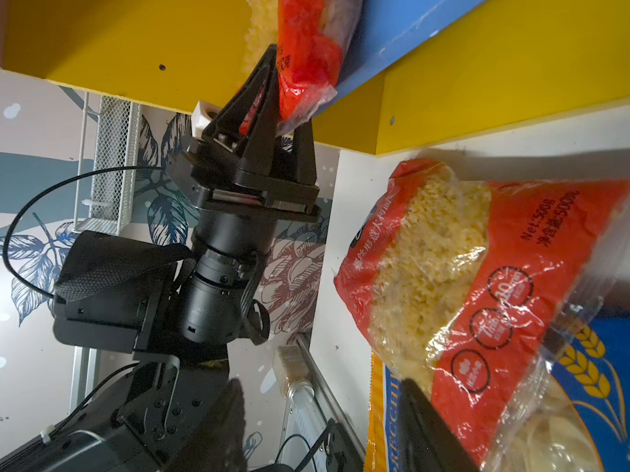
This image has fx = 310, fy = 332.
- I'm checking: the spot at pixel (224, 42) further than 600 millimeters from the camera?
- nope
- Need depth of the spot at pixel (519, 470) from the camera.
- approximately 17.5 centimeters
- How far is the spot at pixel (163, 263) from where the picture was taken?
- approximately 21.5 centimeters
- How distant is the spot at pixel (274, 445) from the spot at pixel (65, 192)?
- approximately 61.0 centimeters
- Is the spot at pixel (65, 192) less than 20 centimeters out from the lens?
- nope
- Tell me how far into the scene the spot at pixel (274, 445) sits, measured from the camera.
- approximately 69.1 centimeters
